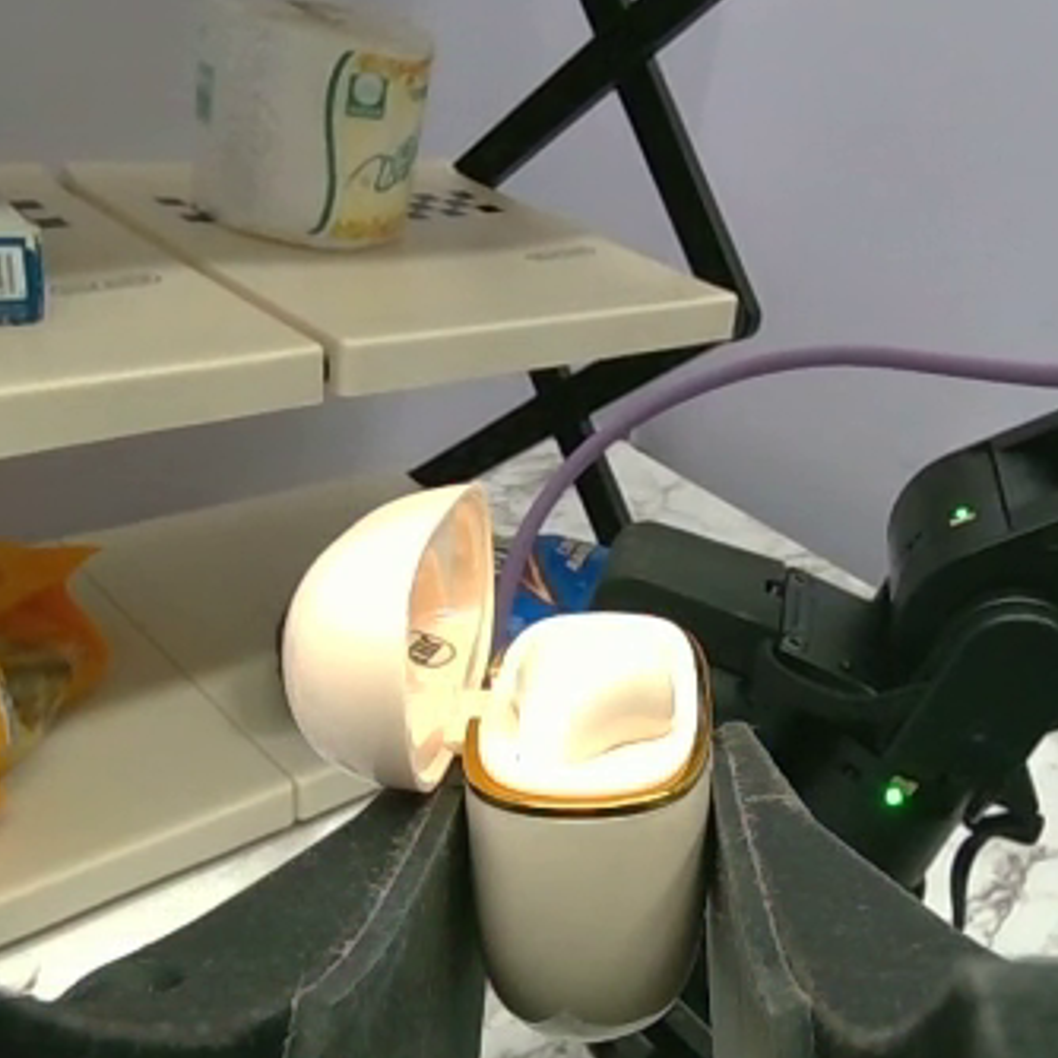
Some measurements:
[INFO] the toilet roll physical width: 0.099 meters
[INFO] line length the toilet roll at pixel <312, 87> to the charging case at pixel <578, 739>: 0.503 meters
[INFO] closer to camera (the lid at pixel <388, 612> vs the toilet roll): The lid
